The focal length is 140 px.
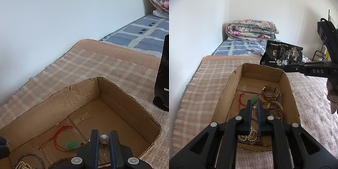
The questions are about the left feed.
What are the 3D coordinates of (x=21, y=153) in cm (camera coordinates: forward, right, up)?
(23.4, -13.0, -13.2)

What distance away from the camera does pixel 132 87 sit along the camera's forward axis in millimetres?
319

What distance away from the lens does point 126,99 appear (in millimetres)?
224

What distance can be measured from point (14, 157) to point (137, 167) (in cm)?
25.7

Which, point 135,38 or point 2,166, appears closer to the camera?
point 2,166

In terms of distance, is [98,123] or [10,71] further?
[10,71]

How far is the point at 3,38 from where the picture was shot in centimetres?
32.4

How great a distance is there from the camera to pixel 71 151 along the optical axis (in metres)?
0.22

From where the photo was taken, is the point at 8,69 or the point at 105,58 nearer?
the point at 8,69

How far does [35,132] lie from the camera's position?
0.26 m

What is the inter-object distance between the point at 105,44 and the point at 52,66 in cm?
20.3

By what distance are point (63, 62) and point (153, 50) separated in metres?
0.32

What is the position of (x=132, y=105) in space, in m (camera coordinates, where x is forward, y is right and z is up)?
(0.213, 0.077, -0.034)

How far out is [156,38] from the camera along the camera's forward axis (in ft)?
1.76

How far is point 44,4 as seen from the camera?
1.217 ft

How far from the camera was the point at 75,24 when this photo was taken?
491mm

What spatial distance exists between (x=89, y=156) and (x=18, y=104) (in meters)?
0.33

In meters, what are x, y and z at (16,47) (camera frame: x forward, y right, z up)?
(0.363, -0.198, 0.110)

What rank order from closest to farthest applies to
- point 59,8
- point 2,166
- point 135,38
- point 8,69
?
point 2,166
point 8,69
point 59,8
point 135,38

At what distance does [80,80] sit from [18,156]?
24.1cm

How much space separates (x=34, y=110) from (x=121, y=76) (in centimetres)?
23.0

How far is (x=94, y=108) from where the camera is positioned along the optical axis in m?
0.28

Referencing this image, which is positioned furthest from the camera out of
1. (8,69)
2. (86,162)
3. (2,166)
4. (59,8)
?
(59,8)
